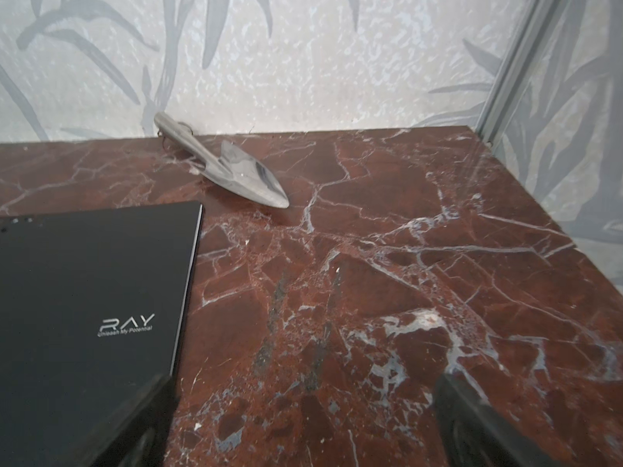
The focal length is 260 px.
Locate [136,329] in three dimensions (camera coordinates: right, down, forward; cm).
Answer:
(-14.6, 7.4, 21.2)

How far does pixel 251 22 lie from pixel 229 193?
0.795 feet

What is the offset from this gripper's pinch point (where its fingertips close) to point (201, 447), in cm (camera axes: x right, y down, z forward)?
(-6.6, 7.8, 7.2)

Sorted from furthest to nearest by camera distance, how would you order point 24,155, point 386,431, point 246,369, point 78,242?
point 24,155 → point 78,242 → point 246,369 → point 386,431

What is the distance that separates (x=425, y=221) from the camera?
30.3 cm

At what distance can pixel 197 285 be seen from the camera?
0.814 feet

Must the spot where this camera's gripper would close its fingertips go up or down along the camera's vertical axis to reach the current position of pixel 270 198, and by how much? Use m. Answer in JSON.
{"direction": "up", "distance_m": 0.089}

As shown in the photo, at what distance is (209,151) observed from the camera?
38.0 centimetres

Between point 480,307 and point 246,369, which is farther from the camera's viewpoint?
point 480,307

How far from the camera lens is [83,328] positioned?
0.214 metres

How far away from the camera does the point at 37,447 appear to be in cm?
16.2

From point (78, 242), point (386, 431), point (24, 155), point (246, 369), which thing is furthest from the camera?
point (24, 155)

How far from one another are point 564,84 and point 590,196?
14.1cm

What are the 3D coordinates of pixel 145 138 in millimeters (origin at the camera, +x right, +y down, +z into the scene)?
(-287, -153, 443)

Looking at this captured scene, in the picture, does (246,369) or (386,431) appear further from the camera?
(246,369)

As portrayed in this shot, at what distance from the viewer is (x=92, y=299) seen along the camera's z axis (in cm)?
23.5

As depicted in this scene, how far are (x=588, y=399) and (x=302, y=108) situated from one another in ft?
1.507

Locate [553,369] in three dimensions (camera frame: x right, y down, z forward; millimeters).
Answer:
(177, 93, 199)

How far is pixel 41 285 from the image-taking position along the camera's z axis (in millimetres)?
244

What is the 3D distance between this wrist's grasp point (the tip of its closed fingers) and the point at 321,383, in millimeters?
111

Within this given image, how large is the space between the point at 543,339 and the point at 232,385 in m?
0.243

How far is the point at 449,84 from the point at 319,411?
1.581ft

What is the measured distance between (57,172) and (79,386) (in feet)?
1.135

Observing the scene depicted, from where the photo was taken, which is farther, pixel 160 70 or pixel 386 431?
pixel 160 70

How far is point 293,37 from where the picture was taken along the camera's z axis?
39.3 cm

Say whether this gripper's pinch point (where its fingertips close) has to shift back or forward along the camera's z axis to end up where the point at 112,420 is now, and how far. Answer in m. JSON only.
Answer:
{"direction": "back", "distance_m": 0.025}

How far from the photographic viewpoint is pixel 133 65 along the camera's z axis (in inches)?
16.09
